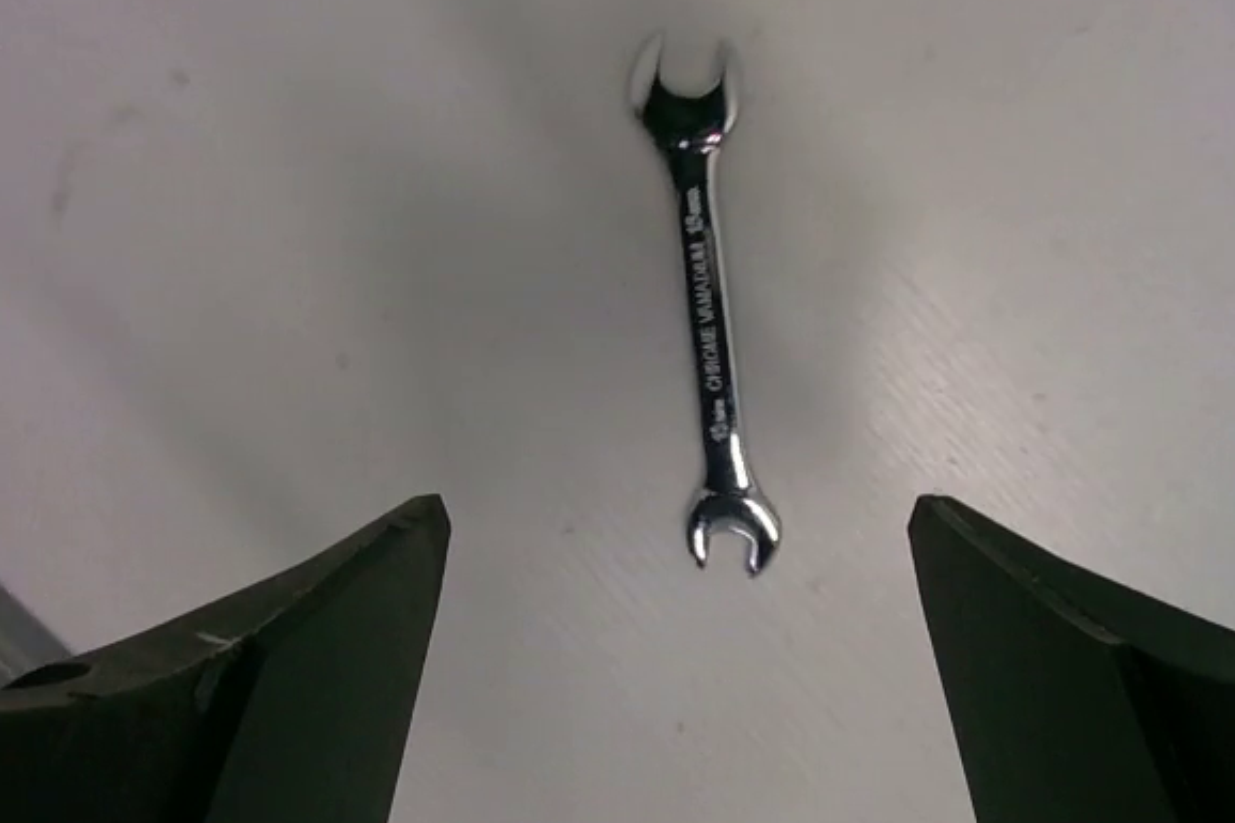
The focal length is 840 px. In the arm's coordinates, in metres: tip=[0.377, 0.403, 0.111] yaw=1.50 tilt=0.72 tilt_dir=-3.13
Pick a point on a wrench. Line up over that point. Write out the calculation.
Wrench: at (689, 125)
Going straight down, the gripper lands at: (705, 416)
Offset right in the image: about -0.004 m
Offset up in the image: about 0.084 m
Image right, in the arm's axes = (cos(yaw), sin(yaw)) = (cos(1.50), sin(1.50)) = (0.071, 0.997)
Image up, in the arm's axes = (-sin(yaw), cos(yaw)) = (-0.997, 0.071)
Move = offset right * image right + offset up * image up = -0.004 * (0.071, 0.997) + 0.084 * (-0.997, 0.071) = (-0.084, 0.002) m
New position = tip + move = (0.377, 0.403) + (-0.084, 0.002) = (0.293, 0.405) m
Length of the move = sqrt((-0.084)^2 + 0.002^2) = 0.084 m
Lined up already (within 0.02 m)? 0.084 >= 0.02, so no
